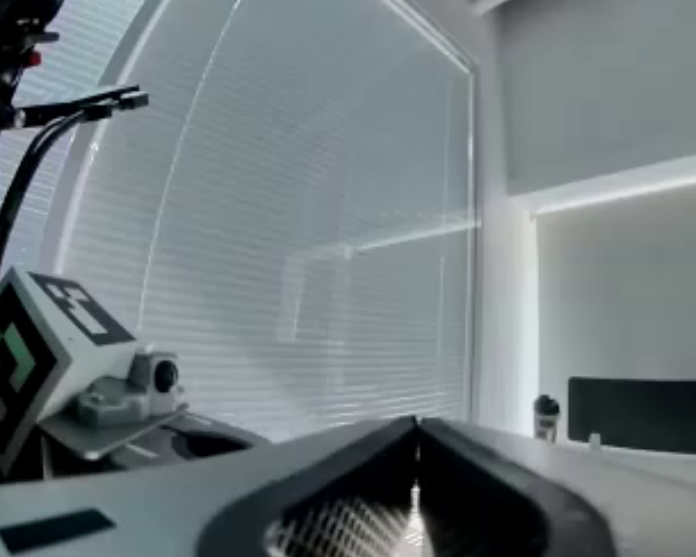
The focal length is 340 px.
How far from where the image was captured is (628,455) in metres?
0.844

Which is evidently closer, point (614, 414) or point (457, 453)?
point (457, 453)

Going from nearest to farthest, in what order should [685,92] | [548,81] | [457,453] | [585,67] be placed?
1. [457,453]
2. [685,92]
3. [585,67]
4. [548,81]

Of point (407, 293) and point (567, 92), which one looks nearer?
point (407, 293)

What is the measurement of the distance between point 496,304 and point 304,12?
125.1 cm

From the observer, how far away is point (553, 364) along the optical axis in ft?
4.271

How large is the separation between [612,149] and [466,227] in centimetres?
70.4

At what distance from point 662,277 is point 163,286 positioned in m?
1.584

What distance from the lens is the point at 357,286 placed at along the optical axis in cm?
97.0

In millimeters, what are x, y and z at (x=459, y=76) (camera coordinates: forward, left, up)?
(1321, -473, 904)

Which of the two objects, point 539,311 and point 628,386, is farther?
point 539,311

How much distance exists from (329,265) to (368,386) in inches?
14.04

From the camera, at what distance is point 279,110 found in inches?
33.60

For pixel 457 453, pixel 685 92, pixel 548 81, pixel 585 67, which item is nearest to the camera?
pixel 457 453

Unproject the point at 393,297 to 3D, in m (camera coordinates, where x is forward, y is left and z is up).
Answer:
(1.038, -0.136, -0.060)

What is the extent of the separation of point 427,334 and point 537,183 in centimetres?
85.9

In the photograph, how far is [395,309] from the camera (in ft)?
3.416

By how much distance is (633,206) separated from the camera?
109.0cm

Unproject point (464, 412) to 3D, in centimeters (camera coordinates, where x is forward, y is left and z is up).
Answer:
(117.1, -40.4, -49.4)

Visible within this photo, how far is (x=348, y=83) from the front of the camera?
3.230ft

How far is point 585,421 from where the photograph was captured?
1003 millimetres

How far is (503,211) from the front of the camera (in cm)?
137.2

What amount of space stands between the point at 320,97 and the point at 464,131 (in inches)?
27.00
